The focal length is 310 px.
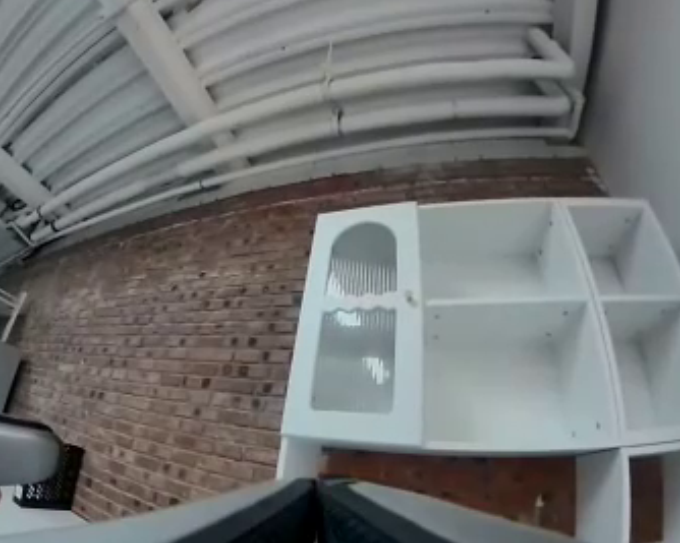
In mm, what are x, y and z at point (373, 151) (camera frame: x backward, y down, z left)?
(-1484, -588, -165)

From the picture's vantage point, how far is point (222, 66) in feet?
4.93

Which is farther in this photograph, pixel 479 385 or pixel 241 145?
pixel 241 145

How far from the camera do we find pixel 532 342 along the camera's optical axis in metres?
0.80

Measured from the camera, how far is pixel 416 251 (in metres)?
0.79

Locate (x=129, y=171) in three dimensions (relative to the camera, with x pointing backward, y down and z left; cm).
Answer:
(-162.0, -64.7, 125.4)

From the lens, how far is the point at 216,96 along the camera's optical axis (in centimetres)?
166.2

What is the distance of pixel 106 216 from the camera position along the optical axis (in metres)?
1.83

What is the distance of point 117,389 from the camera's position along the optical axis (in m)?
1.17

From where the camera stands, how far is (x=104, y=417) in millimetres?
1090

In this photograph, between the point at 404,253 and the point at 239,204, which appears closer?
the point at 404,253

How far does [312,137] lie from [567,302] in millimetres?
1225

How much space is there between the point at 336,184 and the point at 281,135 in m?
0.36

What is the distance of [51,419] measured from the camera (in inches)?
45.68

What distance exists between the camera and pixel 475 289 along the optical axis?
94.9 centimetres

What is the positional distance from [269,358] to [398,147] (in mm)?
1120

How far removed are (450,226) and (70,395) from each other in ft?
6.51

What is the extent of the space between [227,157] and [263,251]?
551mm

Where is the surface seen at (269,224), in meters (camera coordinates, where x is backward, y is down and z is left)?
(-1.526, -0.240, 0.349)

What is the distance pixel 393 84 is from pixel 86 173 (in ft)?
8.07

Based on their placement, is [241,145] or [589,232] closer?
[589,232]

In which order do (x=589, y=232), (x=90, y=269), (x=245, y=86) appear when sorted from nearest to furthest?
(x=589, y=232)
(x=245, y=86)
(x=90, y=269)

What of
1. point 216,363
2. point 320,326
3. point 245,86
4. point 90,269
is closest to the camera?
point 320,326
